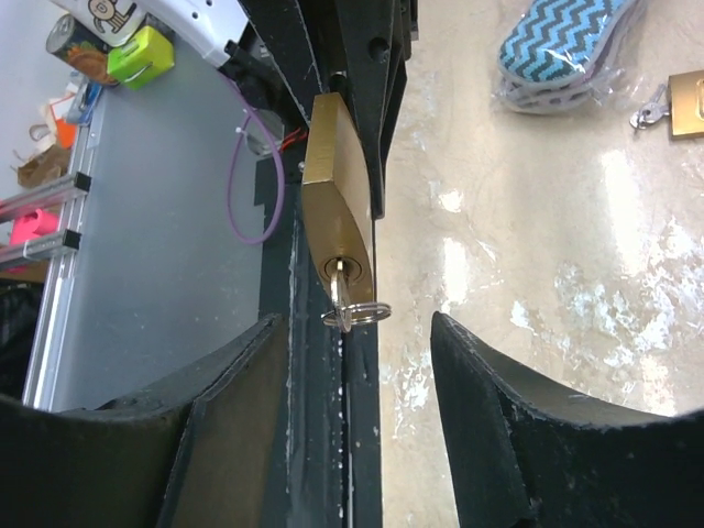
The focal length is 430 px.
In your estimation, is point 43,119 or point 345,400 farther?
point 43,119

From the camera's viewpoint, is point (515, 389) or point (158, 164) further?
point (158, 164)

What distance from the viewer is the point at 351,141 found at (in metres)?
0.146

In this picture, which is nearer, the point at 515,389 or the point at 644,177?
the point at 515,389

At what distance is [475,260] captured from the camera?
0.418 m

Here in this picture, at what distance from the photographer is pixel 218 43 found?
41.1cm

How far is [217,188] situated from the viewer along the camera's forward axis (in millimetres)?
605

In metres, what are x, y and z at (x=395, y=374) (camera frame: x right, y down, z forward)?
(0.034, 0.102, 0.427)

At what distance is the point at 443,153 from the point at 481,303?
0.168 meters

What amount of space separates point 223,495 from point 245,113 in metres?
0.610

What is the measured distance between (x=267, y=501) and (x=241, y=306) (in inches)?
8.60

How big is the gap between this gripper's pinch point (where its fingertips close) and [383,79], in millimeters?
97

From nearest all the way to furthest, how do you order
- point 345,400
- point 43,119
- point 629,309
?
point 629,309 → point 345,400 → point 43,119

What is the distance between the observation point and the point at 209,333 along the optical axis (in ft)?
1.777

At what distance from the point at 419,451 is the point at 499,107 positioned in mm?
351

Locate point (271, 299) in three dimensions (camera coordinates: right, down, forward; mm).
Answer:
(-105, 34, 510)

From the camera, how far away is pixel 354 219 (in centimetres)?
12.6

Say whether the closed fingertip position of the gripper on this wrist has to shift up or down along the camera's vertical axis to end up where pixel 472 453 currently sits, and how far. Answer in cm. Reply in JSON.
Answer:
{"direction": "down", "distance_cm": 2.2}

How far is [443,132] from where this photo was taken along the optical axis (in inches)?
18.48

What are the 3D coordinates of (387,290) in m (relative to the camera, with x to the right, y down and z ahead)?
(0.028, 0.021, 0.453)

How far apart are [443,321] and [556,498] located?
7.5 centimetres

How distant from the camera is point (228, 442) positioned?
3.43 inches

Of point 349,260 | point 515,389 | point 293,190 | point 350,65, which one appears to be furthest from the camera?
point 293,190

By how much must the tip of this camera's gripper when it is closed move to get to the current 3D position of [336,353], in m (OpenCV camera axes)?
(-0.025, 0.070, 0.308)

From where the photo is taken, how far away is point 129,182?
0.708 meters

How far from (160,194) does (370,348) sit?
1.414ft

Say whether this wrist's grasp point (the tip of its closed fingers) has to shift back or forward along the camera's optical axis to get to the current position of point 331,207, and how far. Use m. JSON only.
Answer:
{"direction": "back", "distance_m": 0.029}
